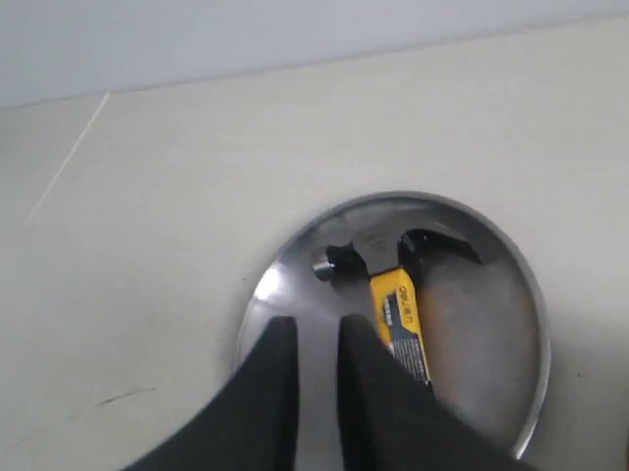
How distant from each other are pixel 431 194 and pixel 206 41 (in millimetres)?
354

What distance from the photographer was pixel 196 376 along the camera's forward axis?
372 mm

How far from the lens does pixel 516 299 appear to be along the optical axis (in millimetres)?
261

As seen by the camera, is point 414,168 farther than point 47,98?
No

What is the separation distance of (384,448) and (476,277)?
0.763 feet

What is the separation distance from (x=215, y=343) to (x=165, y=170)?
252 mm

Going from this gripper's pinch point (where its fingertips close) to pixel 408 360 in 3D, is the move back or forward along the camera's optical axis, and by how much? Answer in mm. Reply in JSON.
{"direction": "forward", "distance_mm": 146}

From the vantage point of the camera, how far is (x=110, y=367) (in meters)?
0.432

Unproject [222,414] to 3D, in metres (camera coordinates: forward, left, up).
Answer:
(0.075, 0.014, -0.030)

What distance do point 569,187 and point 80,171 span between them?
621mm

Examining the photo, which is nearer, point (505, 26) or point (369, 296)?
point (369, 296)

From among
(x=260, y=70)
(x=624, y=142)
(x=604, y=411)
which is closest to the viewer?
(x=604, y=411)

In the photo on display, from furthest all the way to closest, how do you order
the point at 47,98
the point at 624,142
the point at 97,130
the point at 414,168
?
1. the point at 47,98
2. the point at 97,130
3. the point at 414,168
4. the point at 624,142

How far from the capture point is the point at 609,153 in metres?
0.279

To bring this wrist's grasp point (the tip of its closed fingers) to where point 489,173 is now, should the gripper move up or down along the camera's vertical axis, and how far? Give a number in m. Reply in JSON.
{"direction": "up", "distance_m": 0.062}

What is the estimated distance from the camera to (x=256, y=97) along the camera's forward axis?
527 millimetres

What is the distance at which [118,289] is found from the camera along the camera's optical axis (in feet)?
1.596

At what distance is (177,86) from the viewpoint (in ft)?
2.126

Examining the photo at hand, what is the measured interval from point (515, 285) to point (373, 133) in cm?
17.9

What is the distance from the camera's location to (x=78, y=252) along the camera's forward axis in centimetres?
56.8

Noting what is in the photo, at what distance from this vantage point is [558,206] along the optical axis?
28.1 centimetres

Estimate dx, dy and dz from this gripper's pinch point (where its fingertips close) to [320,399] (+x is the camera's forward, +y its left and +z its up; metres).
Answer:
(0.180, -0.003, -0.079)

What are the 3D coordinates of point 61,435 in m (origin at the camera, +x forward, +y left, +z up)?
(0.423, 0.217, -0.189)

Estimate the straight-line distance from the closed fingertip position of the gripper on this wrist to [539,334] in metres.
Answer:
0.167

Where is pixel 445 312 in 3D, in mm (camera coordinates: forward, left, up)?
(283, -77, -56)

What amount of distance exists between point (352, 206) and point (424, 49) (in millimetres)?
161

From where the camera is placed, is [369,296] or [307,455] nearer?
[307,455]
